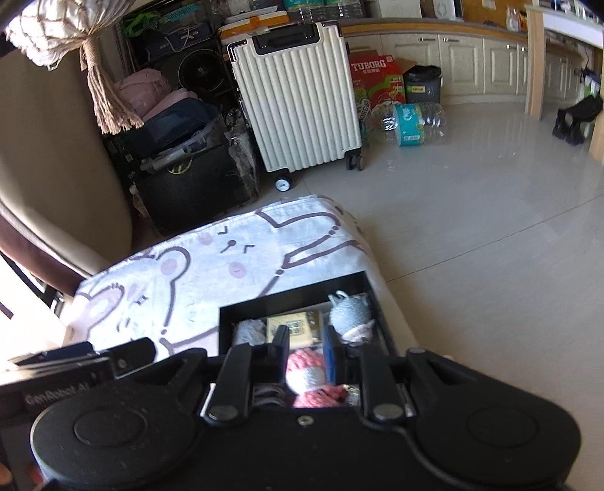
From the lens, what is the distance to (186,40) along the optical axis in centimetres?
86.9

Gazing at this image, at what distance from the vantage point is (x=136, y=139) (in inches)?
30.85

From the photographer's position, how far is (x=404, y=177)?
88.0 centimetres

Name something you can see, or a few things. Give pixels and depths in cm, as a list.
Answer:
- pink crochet mushroom (308, 368): 29.4 cm

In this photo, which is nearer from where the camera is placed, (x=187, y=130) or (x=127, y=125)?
(x=127, y=125)

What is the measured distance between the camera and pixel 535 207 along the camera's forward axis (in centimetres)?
66.9

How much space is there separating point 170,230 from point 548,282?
1.143 meters

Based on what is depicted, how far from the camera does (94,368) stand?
4.30 inches

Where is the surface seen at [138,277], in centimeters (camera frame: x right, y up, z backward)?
(-38.0, -3.3, -54.9)

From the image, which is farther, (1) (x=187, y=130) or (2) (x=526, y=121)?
(2) (x=526, y=121)

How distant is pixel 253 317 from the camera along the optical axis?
0.378 metres

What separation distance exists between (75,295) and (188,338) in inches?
19.27

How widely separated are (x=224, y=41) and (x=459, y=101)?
1.304 metres

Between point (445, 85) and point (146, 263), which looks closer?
point (146, 263)

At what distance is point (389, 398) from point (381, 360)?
2.2 cm

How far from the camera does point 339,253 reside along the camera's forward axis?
1.547 ft

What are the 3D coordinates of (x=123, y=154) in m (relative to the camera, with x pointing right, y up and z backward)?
(-0.787, 0.462, -0.951)

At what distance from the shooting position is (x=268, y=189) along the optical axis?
38.45 inches
